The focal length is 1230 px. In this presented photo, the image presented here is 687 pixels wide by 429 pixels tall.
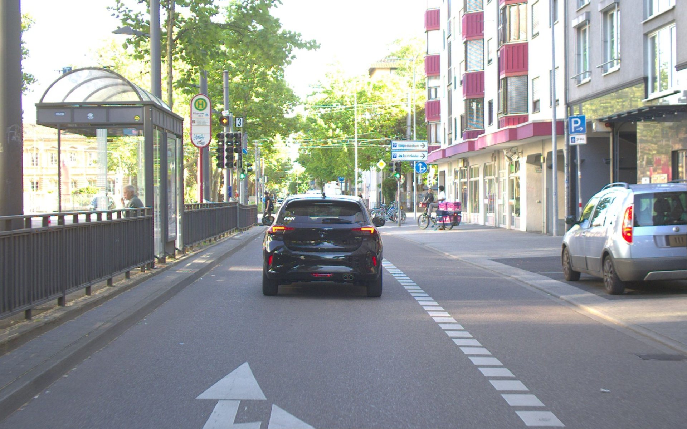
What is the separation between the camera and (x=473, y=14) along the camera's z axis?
65713mm

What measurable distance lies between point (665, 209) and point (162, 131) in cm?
779

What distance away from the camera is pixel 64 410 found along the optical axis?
326 inches

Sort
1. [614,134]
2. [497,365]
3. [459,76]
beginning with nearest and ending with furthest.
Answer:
[497,365], [614,134], [459,76]

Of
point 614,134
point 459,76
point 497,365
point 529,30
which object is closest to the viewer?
point 497,365

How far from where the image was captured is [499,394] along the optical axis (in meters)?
9.16

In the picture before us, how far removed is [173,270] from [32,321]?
8.12 metres

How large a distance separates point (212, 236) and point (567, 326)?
1436 centimetres

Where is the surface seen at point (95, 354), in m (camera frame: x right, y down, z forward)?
(-2.15, 1.25, 10.69)

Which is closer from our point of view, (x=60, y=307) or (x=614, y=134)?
(x=60, y=307)

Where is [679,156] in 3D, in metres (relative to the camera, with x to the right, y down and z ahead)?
(8.07, -1.27, 29.21)

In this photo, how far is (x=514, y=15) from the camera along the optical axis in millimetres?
47798

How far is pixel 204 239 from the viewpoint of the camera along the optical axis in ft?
83.7

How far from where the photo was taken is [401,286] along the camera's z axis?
19018mm

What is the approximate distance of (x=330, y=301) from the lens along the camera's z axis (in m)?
16.2

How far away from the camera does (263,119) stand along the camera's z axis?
53.6 metres

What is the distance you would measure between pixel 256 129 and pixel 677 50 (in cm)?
2545

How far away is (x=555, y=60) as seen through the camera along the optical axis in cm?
4365

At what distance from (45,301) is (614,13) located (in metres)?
26.5

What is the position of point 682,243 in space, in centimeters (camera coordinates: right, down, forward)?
(478, 46, 1718)

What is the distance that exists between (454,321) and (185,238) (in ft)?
30.3

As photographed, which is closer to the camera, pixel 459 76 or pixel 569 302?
pixel 569 302

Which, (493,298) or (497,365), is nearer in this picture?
(497,365)
